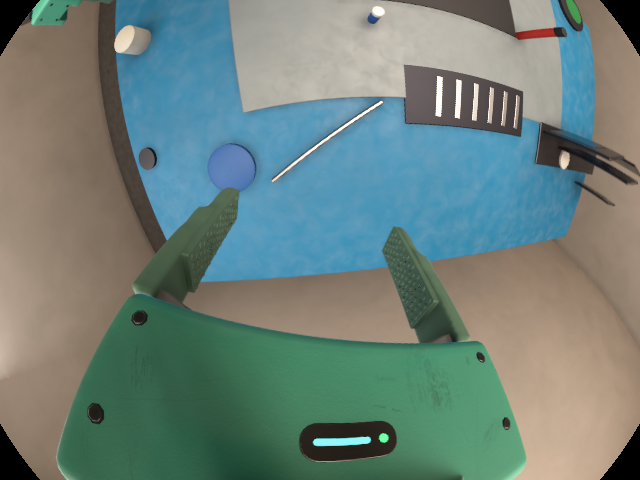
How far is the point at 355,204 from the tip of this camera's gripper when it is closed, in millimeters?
362

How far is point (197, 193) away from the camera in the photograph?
0.46m

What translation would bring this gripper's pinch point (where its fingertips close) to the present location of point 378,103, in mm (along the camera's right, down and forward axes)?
(114, -247, 212)

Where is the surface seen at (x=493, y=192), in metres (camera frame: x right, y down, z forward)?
(0.473, -0.129, 0.467)

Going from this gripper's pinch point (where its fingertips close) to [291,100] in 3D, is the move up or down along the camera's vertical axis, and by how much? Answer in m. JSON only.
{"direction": "up", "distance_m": 0.251}

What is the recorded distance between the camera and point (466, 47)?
0.889 feet

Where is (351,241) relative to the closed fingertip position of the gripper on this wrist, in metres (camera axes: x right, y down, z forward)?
(0.081, 0.016, 0.401)

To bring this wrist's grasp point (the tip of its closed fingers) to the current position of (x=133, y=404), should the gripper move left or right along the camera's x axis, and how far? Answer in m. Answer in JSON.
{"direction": "left", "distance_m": 0.030}

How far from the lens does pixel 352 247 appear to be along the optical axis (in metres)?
0.56

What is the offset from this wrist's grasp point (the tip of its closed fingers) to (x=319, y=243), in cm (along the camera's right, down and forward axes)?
(0.1, 2.1, 40.3)

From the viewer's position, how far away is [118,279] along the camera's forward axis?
1023mm

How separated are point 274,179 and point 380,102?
264 mm

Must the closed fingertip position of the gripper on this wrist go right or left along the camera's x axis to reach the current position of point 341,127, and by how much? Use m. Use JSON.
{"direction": "right", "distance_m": 0.044}

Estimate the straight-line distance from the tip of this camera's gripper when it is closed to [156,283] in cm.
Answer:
10.5

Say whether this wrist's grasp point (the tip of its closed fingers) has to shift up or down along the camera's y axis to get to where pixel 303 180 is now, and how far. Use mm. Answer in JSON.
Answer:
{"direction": "up", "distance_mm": 114}

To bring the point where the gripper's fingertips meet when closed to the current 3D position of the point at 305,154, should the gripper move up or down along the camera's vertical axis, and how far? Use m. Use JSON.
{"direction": "up", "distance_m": 0.156}

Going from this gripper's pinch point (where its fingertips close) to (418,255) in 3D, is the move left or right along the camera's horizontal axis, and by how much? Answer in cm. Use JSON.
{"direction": "right", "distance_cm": 6.0}

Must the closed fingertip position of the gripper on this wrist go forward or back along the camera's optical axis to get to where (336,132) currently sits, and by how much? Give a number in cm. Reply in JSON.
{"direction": "forward", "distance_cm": 24.5}
